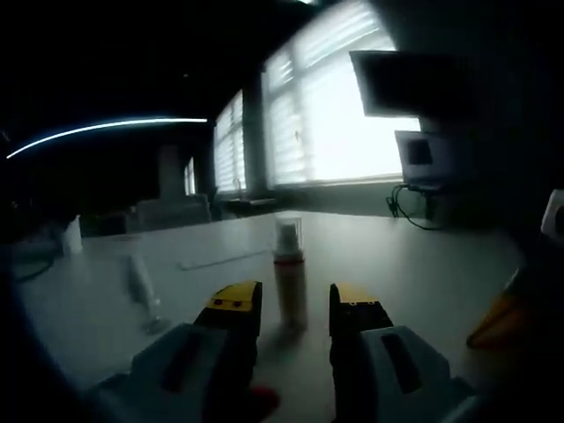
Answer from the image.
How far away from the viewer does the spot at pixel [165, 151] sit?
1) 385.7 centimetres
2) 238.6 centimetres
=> 1
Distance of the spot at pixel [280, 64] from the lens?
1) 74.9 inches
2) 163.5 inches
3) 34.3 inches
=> 1
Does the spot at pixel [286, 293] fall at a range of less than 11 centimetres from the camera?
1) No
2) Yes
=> 1
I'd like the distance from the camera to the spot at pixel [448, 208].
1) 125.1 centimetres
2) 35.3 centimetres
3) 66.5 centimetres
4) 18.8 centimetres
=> 3
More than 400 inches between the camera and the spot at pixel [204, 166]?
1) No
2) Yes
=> 1
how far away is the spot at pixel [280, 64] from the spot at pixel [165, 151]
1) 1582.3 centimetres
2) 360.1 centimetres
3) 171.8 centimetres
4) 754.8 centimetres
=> 2
